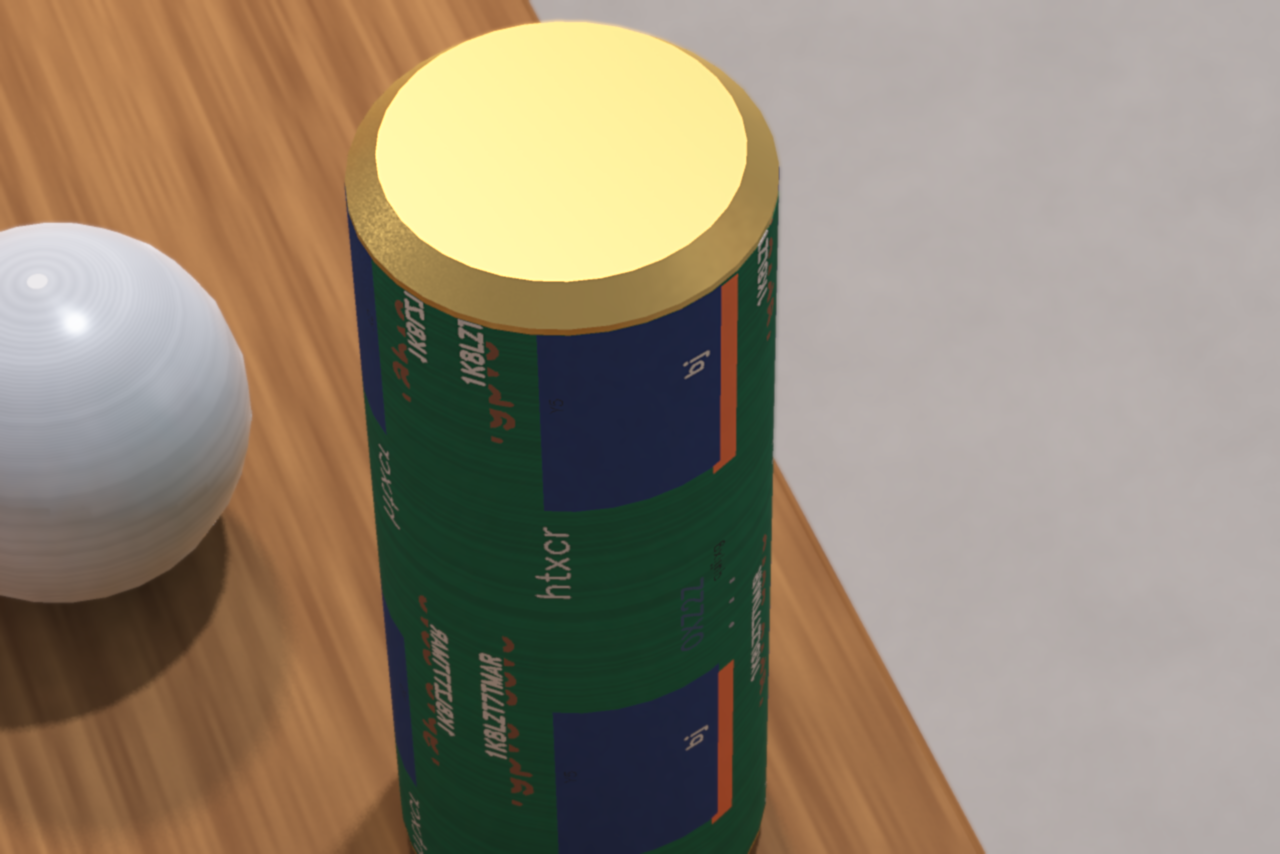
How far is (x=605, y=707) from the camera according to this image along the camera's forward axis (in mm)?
527

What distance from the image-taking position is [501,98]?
1.619 feet

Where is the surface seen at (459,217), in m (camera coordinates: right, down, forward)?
(-0.022, -0.025, 0.480)

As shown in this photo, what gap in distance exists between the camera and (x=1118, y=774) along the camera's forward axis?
1339 millimetres

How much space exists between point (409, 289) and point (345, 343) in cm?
17.3

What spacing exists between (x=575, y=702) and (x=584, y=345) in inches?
2.69

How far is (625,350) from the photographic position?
1.566 feet

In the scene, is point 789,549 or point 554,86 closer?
point 554,86

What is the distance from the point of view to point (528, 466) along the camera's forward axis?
1.613ft

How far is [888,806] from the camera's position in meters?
0.59

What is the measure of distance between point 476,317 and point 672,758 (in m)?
0.09

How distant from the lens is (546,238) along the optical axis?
477 millimetres

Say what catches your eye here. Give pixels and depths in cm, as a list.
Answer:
- can (571,439): 48.7 cm

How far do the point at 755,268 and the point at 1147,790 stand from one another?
0.87m

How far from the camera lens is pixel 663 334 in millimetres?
478

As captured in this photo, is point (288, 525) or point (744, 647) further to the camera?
point (288, 525)

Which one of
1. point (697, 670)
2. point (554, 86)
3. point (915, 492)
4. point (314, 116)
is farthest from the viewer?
point (915, 492)

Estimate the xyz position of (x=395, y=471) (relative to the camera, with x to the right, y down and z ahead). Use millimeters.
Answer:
(-31, 6, 509)
